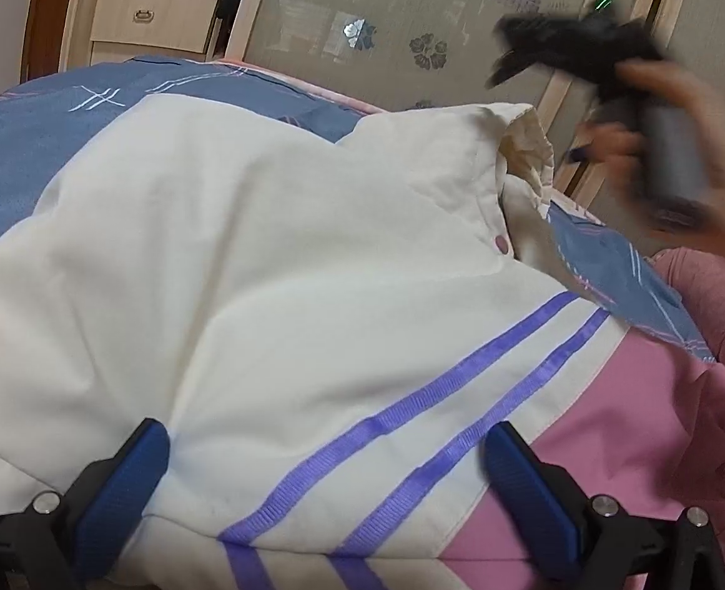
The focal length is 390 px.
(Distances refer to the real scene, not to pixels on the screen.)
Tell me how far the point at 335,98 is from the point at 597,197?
2.451ft

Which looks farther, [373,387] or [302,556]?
[373,387]

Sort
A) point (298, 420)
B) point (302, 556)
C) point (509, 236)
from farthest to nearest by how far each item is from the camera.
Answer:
point (509, 236) → point (298, 420) → point (302, 556)

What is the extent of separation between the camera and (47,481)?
0.071m

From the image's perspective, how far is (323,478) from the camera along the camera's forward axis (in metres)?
0.093

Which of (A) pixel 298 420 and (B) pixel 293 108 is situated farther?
(B) pixel 293 108

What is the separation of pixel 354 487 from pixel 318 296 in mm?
66

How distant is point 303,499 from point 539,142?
1.600 feet

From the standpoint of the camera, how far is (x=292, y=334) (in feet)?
0.400

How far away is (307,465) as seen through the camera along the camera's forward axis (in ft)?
0.314

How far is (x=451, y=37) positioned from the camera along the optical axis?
0.732m

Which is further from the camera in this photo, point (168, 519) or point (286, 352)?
point (286, 352)

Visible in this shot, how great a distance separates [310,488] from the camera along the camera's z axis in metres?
0.091

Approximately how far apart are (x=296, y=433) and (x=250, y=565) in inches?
1.57

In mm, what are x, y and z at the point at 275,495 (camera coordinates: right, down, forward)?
(-22, 52, 88)

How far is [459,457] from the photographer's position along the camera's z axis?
0.339 feet

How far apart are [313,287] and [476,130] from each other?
223 mm

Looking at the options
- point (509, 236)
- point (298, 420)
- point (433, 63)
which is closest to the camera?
point (298, 420)

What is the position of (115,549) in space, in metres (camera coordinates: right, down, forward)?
(-0.056, 0.058, 0.060)

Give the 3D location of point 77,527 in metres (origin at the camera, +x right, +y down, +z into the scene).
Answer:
(-0.057, 0.047, 0.050)

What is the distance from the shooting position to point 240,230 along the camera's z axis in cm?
13.0

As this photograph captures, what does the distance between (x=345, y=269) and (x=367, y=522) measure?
0.088 meters

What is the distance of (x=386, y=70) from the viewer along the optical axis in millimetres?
799
